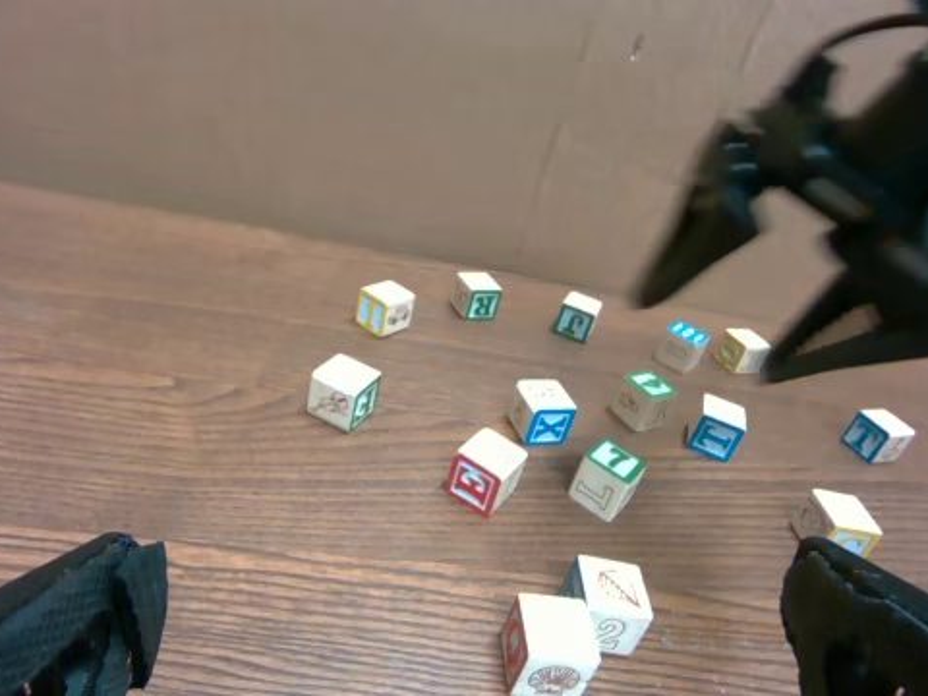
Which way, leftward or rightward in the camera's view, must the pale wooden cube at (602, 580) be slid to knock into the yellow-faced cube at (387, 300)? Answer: leftward
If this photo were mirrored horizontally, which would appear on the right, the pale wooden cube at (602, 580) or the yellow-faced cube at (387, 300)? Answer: the yellow-faced cube
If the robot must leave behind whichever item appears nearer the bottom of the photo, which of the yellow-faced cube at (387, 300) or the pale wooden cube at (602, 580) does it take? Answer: the yellow-faced cube
